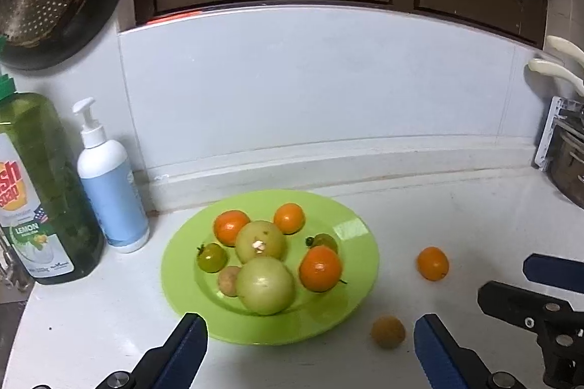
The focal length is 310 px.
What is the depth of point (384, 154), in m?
0.43
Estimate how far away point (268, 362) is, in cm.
23.2
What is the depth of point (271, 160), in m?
0.41
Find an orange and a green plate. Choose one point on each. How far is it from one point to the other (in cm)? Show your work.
Orange: at (320, 266), depth ≈ 26.4 cm
Green plate: at (189, 289), depth ≈ 27.2 cm
Difference across the image ≈ 12.5 cm
Depth difference = 27.2 - 26.4 = 0.8 cm
Straight-line distance = √(difference across the image² + depth difference²) = √(12.5² + 0.8²) = 12.5 cm
